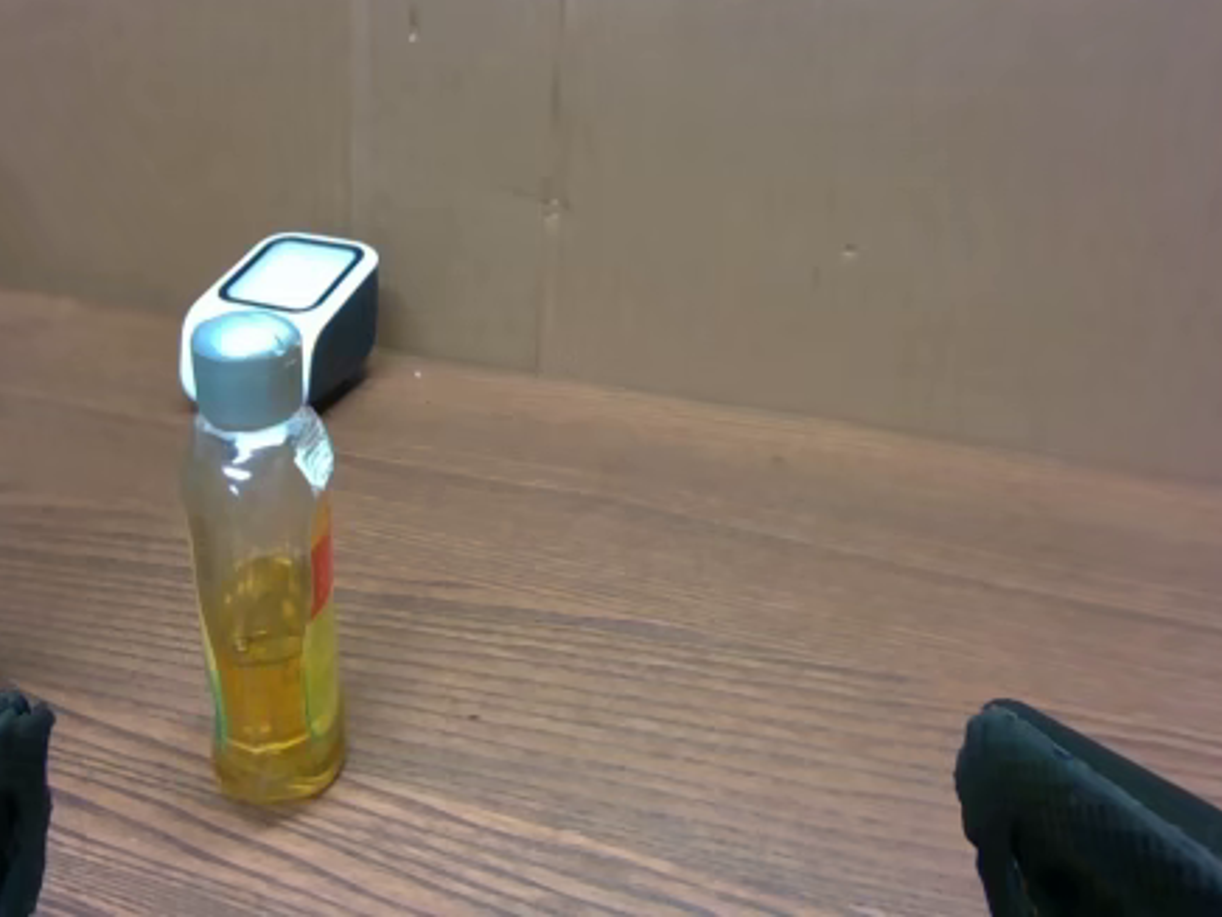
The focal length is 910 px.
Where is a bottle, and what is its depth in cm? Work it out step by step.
Location: (259, 455)
Edges: (194, 559), (329, 553)
Apparent span = sqrt((329 - 194)**2 + (559 - 553)**2) = 135 px
True span ~ 4.0 cm
Depth = focal length * true span / apparent span = 910 * 4.0 / 135 = 27.0 cm
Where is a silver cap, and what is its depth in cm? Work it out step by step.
Location: (245, 343)
Edges: (246, 312), (246, 427)
Apparent span = 427 - 312 = 115 px
True span ~ 3.3 cm
Depth = focal length * true span / apparent span = 910 * 3.3 / 115 = 26.1 cm
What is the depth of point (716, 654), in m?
0.393
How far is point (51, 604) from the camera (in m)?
0.396
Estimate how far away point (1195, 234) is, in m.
0.516
